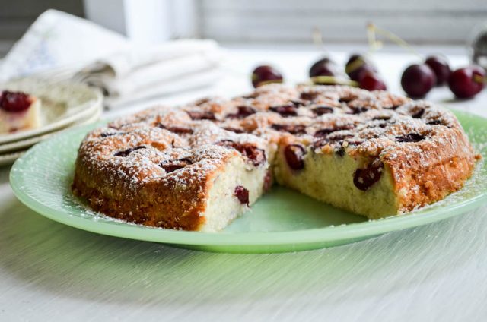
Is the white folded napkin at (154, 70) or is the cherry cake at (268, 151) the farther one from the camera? the white folded napkin
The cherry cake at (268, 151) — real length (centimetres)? 19.9 cm
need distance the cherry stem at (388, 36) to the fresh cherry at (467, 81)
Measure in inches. 3.4 in
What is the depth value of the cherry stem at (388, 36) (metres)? 0.685 m
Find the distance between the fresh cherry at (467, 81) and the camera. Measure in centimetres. 62.1 cm
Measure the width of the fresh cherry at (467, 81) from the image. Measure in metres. 0.026 m
